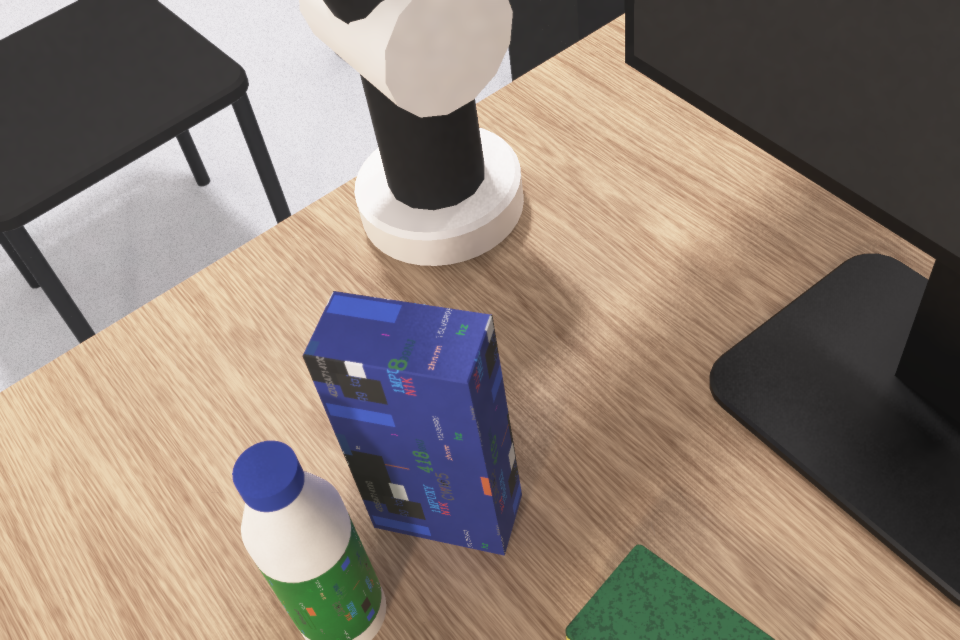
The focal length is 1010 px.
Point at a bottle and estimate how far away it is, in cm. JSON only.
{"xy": [307, 546], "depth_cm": 47.4}
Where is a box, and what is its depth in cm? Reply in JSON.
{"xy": [420, 417], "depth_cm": 48.9}
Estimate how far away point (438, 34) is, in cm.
59.9
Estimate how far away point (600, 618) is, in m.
0.53
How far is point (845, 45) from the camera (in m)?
0.50
